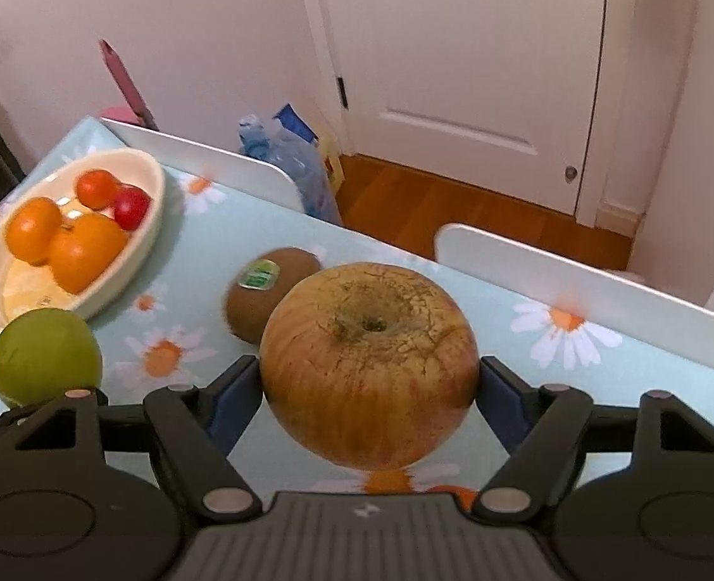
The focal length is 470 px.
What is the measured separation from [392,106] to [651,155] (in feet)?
2.511

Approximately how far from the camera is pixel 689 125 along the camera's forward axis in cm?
58.6

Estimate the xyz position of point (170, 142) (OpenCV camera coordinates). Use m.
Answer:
(-0.159, -0.123, 0.365)

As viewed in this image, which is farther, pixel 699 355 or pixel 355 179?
pixel 355 179

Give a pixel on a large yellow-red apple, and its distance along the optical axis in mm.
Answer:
(369, 357), 117 mm

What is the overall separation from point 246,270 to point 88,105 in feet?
2.712

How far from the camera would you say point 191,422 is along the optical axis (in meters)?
0.082

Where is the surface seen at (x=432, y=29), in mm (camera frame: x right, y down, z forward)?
(192, -664, 1068)

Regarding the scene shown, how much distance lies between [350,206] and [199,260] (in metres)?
1.160

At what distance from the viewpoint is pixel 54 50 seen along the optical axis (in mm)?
686

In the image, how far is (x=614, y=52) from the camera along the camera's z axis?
0.834 metres

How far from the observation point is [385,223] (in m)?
1.390

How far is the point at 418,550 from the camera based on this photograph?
0.165 ft

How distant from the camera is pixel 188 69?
983 millimetres

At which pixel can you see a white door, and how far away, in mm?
(473, 52), 1058 mm

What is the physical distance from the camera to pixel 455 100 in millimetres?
1205

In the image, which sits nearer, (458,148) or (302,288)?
(302,288)

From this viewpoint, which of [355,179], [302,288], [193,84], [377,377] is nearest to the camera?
[377,377]

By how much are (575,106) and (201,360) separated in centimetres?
107.9
